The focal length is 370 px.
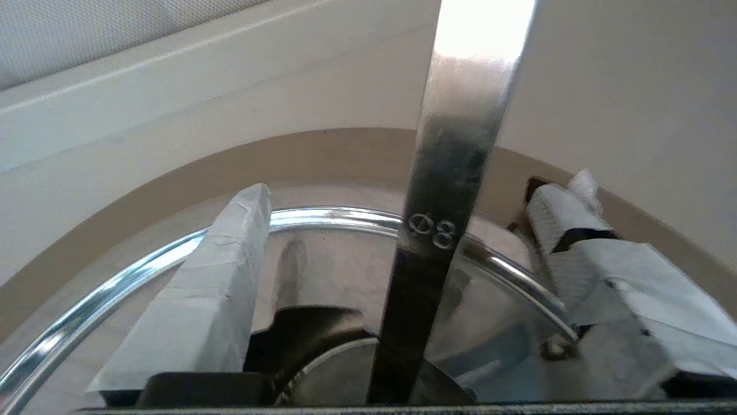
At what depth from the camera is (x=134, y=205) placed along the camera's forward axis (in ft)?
0.499

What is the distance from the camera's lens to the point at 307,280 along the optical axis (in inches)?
5.02

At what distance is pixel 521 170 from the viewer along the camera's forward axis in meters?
0.139

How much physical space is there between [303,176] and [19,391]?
11.1 cm

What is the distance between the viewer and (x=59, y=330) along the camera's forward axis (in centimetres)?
11.7

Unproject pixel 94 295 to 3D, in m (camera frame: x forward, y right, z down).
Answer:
(0.121, -0.091, 0.029)

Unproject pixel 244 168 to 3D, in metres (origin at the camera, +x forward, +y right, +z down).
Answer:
(0.152, -0.052, -0.017)

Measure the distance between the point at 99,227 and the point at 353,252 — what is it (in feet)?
0.347

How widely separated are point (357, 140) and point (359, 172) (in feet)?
0.055

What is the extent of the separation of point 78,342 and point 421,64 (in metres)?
0.173

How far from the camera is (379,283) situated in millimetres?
125

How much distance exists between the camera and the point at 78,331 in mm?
119

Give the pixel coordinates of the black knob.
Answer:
[311,340]

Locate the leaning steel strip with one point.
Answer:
(455, 189)

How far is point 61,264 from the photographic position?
0.468 ft

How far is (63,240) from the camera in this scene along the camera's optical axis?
149 millimetres
